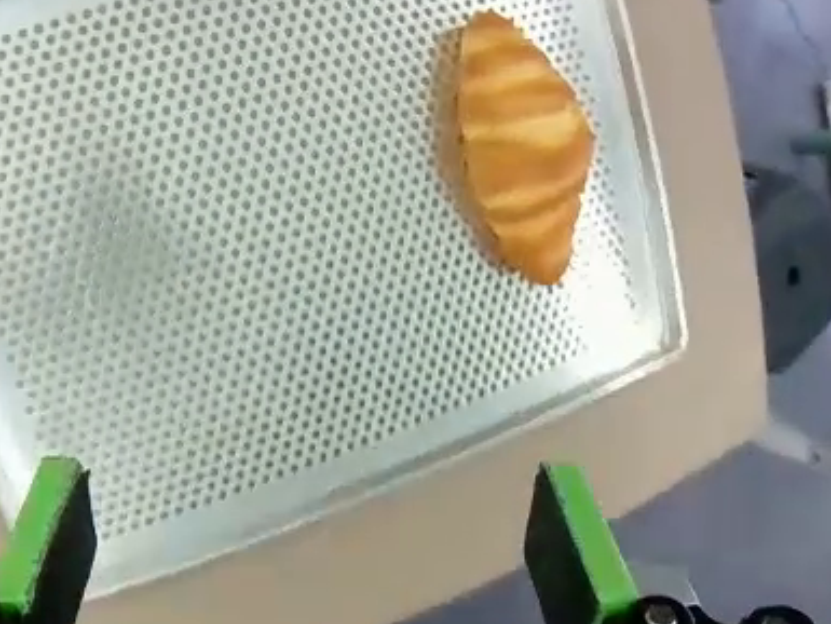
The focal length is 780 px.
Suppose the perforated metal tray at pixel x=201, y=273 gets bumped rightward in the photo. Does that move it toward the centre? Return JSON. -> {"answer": "yes"}
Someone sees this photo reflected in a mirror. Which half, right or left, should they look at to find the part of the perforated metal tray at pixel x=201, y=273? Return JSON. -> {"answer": "right"}
